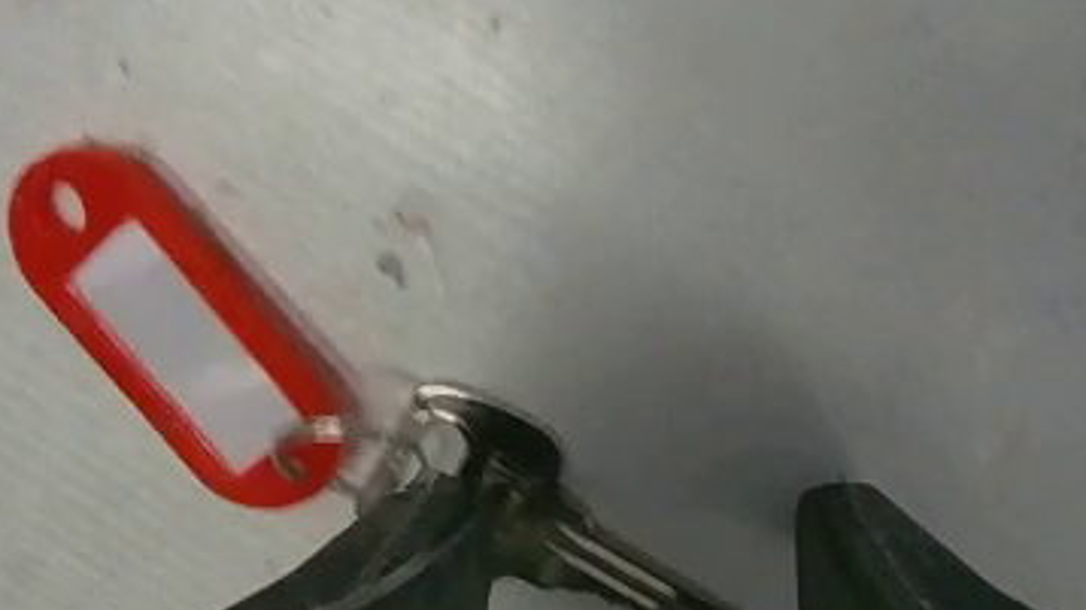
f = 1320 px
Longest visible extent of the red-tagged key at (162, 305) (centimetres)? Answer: approximately 4.9 centimetres
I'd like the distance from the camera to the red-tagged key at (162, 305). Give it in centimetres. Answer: approximately 15.2 centimetres
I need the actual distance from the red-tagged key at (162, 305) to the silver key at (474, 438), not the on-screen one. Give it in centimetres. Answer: approximately 3.9 centimetres
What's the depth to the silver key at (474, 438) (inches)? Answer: approximately 6.0 inches
